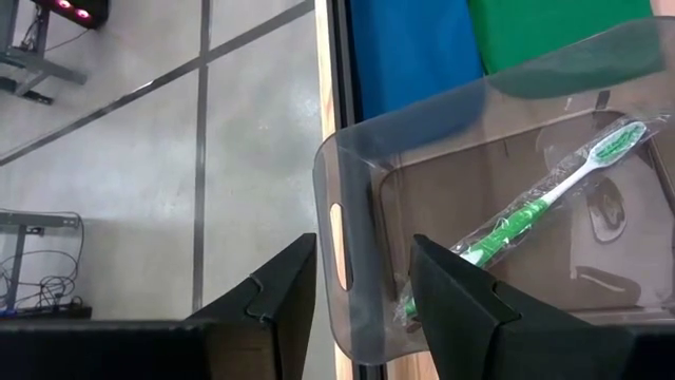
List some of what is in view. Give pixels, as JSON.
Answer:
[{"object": "clear grey plastic bin", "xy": [359, 190]}]

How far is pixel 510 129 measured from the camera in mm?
244

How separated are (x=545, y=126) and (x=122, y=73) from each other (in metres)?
2.942

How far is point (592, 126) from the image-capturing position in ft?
0.717

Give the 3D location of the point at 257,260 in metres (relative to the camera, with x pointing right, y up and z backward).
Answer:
(-0.361, -0.294, -1.497)

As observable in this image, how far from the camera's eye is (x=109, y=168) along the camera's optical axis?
7.674ft

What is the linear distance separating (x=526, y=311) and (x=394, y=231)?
216mm

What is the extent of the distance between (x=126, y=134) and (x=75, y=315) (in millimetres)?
1173

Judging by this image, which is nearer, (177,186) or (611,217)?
(611,217)

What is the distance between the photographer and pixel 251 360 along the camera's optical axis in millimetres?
47

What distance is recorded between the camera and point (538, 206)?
0.721ft

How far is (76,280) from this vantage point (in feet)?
7.570

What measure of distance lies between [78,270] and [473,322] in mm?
2931

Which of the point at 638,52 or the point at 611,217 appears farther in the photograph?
the point at 611,217

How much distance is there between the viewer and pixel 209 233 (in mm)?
1690

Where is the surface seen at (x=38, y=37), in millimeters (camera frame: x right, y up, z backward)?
(-2437, 1256, -2731)

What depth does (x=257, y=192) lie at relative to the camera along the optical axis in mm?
1559

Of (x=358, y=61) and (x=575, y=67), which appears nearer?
(x=575, y=67)
